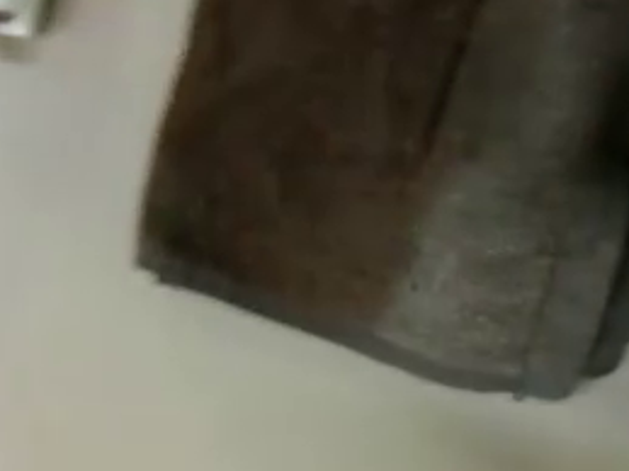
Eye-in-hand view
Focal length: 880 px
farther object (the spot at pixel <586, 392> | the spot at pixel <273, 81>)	The spot at pixel <273, 81>
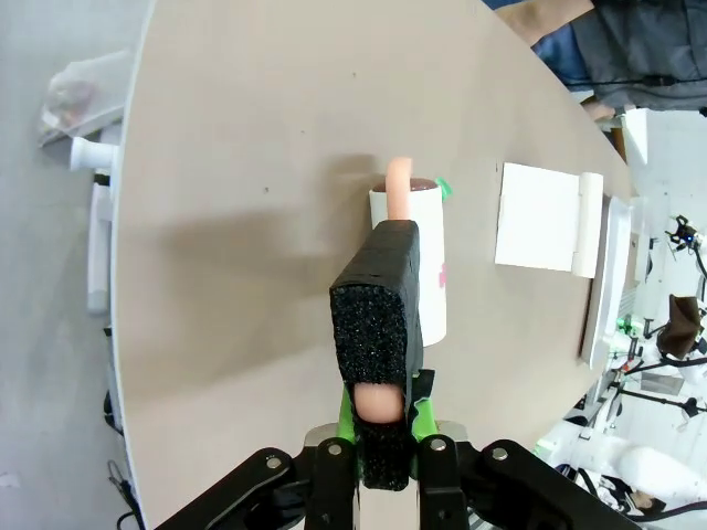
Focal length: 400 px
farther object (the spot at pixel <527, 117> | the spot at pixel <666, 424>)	The spot at pixel <666, 424>
